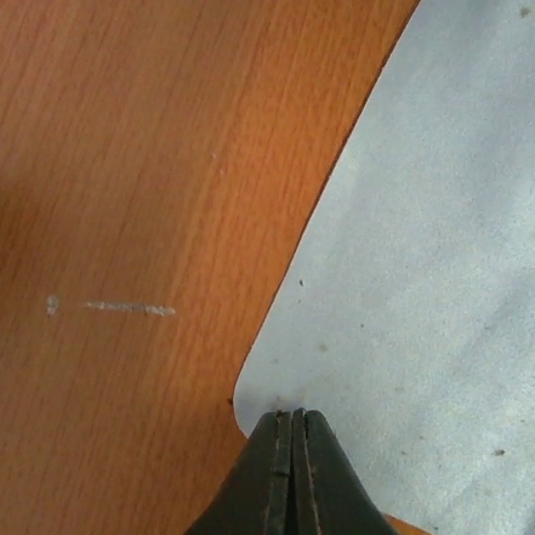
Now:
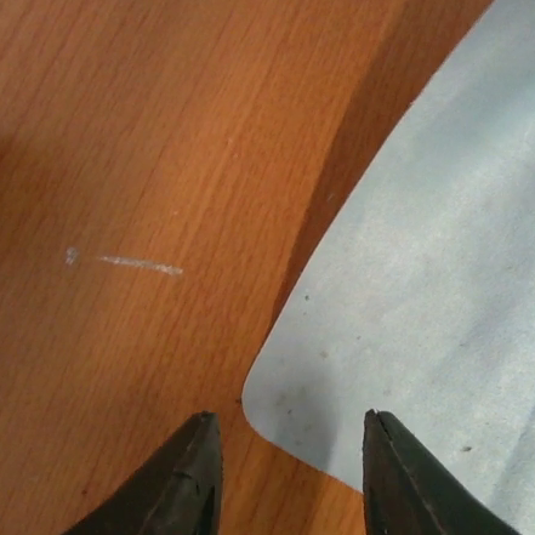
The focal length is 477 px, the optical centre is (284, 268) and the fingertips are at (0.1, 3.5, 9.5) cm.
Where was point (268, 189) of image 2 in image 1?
[263, 207]
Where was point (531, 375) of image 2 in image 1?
out of view
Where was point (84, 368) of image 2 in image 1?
[77, 431]
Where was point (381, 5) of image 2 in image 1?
out of view
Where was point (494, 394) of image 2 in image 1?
[529, 386]
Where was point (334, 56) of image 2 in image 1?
[322, 42]
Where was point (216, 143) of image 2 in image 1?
[199, 160]
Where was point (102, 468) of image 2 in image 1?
out of view
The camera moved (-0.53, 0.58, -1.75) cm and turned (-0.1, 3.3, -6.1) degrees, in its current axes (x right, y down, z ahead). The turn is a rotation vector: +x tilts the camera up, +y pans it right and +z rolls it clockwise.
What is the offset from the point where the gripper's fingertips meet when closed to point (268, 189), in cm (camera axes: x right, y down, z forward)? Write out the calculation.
In image 1: (263, 207)
Lens distortion: small
With the camera's turn undone = (263, 207) rotated by (0.1, -3.3, 6.1) degrees = (242, 203)
Parallax in x = 242 - 268 = -26 px
Pixels from centre = 242 - 284 = -42 px
Depth = (focal length * move right - pixels from centre * move ahead) / parallax = (477 * (-0.53) - (-42) * (-1.75)) / (-26) = (-252.81 - 73.5) / (-26) = -326.31 / (-26) = 12.6 cm
Right of the camera = (x - centre x) * depth / focal length = (268 - 284) * 12.6 / 477 = -0.4 cm
Down from the camera = (y - centre y) * depth / focal length = (189 - 268) * 12.6 / 477 = -2.1 cm
From the fingertips = (right, down, depth) - fingertips = (-0.4, -2.1, 12.6) - (0.1, 3.5, 9.5) = (-0.5, -5.6, 3.1) cm
Between the fingers? no
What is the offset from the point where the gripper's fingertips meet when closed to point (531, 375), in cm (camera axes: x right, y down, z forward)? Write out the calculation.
In image 1: out of view, so can't triangulate
Depth by eye ~ 10.9 cm
Right of the camera = (x - centre x) * depth / focal length = (531 - 284) * 10.9 / 477 = 5.6 cm
Down from the camera = (y - centre y) * depth / focal length = (375 - 268) * 10.9 / 477 = 2.4 cm
From the fingertips = (right, down, depth) - fingertips = (5.6, 2.4, 10.9) - (0.1, 3.5, 9.5) = (5.5, -1.1, 1.4) cm
Between the fingers? no
